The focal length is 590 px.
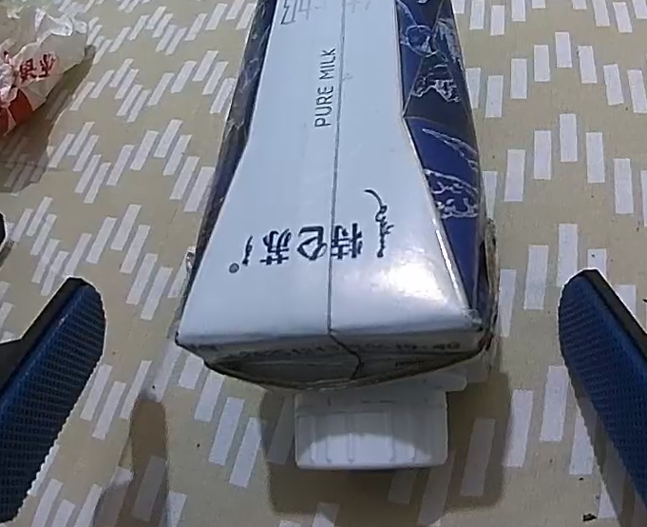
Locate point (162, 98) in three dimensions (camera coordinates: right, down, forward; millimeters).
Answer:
(-58, -58, 200)

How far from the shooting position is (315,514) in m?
0.12

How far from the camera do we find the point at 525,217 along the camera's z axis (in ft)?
0.44

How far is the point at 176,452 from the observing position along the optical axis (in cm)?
13.2

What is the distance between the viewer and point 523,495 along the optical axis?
0.10 meters

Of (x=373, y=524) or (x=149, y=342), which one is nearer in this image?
(x=373, y=524)

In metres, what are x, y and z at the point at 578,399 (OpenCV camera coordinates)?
(0.051, 0.030, 0.111)

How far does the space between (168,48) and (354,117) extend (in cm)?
15.0

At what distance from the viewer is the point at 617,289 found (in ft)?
0.39

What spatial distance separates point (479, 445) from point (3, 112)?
195mm

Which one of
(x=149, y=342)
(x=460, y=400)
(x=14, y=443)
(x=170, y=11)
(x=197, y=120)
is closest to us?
(x=14, y=443)

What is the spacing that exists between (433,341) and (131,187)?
5.12 inches

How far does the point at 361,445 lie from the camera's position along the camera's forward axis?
9.8 cm

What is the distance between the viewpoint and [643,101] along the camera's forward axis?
0.457 ft

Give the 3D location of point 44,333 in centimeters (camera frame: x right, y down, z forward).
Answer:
(-4.6, 1.4, 9.1)

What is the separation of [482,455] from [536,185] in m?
0.07

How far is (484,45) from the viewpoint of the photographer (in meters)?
0.17

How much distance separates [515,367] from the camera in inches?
4.68

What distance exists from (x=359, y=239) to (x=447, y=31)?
0.06m

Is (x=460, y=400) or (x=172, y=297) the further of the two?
(x=172, y=297)

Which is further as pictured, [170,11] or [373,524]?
[170,11]

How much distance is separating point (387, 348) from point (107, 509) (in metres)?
0.09

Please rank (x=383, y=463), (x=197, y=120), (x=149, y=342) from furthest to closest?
(x=197, y=120)
(x=149, y=342)
(x=383, y=463)
